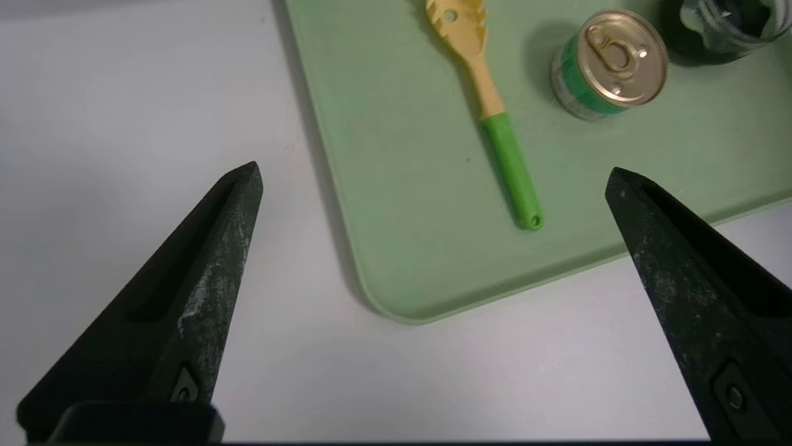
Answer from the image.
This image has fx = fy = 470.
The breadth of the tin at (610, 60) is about 3.0in.
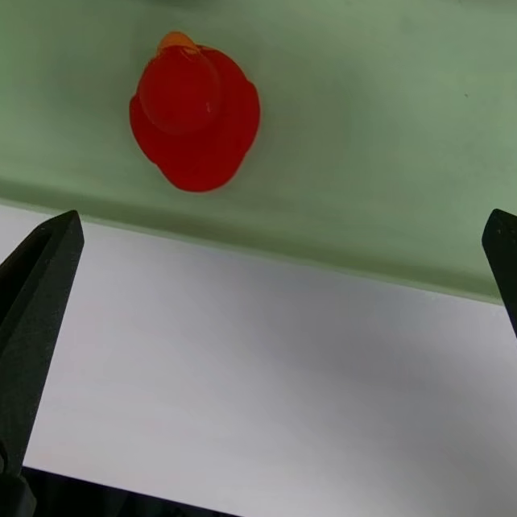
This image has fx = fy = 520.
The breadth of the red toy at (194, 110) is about 1.7in.
